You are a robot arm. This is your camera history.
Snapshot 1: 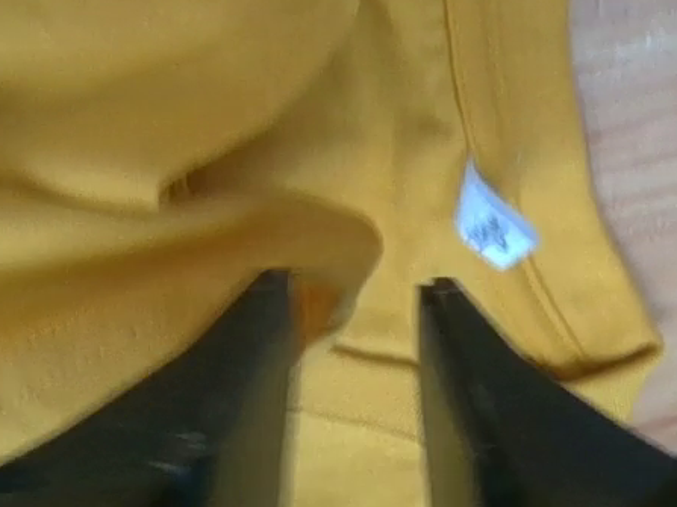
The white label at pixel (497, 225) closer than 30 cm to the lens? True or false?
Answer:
true
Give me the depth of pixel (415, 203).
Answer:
around 18.7 cm
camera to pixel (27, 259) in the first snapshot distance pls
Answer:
around 17.6 cm
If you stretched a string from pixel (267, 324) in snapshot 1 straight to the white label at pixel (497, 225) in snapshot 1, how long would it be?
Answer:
around 6.8 cm
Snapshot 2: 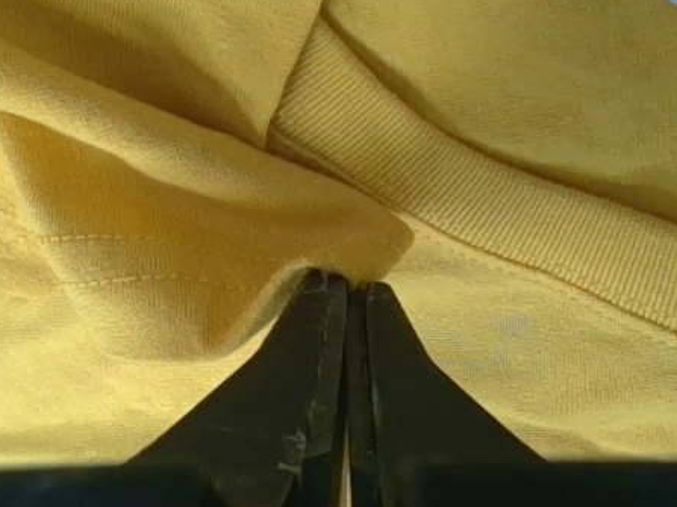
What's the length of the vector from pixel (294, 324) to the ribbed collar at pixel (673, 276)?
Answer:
around 6.3 cm
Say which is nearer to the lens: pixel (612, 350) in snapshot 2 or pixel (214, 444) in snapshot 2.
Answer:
pixel (214, 444) in snapshot 2
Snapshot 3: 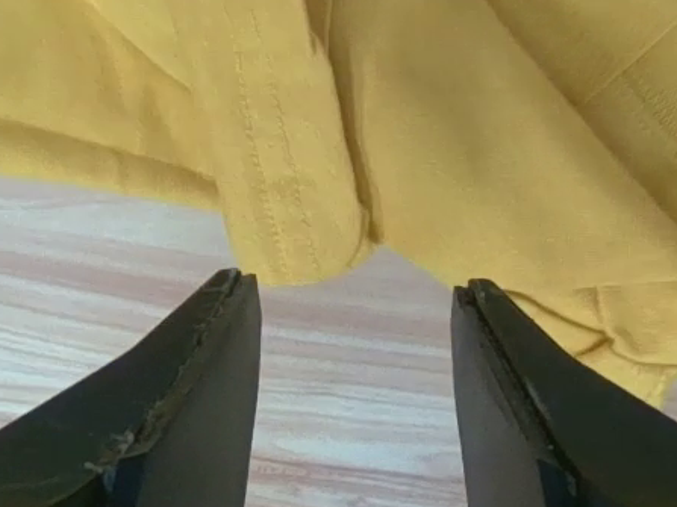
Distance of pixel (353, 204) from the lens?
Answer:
around 20.9 cm
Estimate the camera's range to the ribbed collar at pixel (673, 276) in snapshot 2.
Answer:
around 14.8 cm
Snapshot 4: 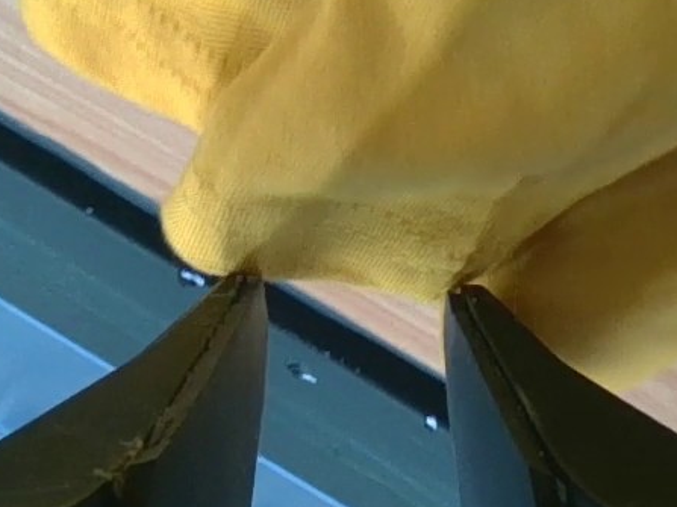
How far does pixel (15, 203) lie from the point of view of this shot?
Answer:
around 27.3 cm
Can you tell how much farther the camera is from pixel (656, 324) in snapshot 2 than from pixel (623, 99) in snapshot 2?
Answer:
around 2.1 cm
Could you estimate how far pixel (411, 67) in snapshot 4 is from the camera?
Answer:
around 10.3 cm
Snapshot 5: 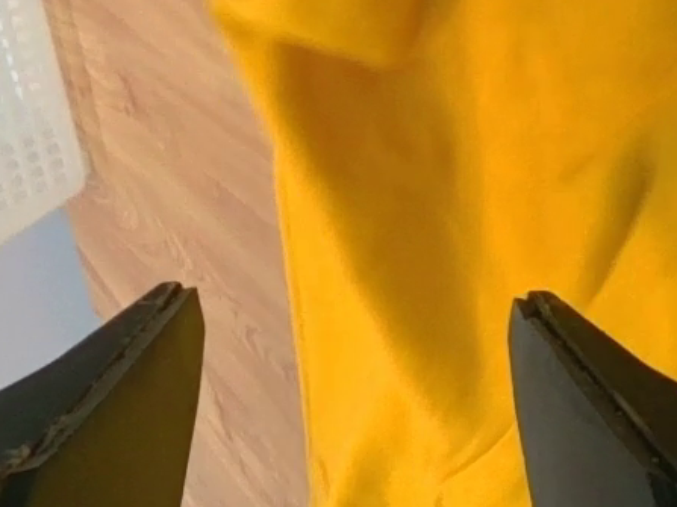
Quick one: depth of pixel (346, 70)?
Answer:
around 24.8 cm
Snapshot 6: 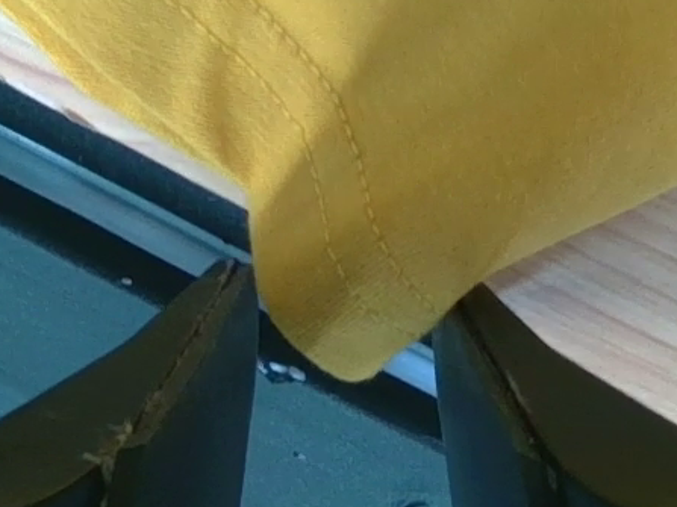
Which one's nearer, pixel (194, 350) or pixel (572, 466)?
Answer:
pixel (572, 466)
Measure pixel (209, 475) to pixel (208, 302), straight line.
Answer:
around 3.1 cm
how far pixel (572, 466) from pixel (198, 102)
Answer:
around 7.5 cm
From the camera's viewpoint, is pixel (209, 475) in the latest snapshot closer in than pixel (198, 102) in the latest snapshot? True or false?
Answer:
true
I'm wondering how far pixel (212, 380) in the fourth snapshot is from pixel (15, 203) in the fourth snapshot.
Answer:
around 19.0 cm
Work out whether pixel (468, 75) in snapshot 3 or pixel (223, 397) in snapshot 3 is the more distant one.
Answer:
pixel (468, 75) in snapshot 3
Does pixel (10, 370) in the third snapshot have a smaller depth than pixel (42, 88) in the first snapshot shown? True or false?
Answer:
false
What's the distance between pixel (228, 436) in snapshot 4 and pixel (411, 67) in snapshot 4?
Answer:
around 4.4 cm
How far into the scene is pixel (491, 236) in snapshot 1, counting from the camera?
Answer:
around 18.0 cm
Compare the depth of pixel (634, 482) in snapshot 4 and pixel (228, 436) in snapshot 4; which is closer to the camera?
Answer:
pixel (634, 482) in snapshot 4
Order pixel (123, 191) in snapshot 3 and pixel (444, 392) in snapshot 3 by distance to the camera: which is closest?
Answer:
pixel (123, 191) in snapshot 3
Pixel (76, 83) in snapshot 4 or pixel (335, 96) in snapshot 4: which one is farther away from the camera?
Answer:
pixel (76, 83) in snapshot 4
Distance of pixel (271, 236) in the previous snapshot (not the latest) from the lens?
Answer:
around 37.4 cm
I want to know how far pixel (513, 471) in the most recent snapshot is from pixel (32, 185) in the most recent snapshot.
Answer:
around 11.0 cm
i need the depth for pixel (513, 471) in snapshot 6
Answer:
around 8.2 cm
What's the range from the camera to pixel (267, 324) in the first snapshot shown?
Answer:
around 12.4 cm
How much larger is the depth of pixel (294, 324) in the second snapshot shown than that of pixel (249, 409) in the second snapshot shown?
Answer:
around 2.6 cm
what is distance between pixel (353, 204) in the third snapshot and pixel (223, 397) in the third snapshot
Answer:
around 9.7 cm
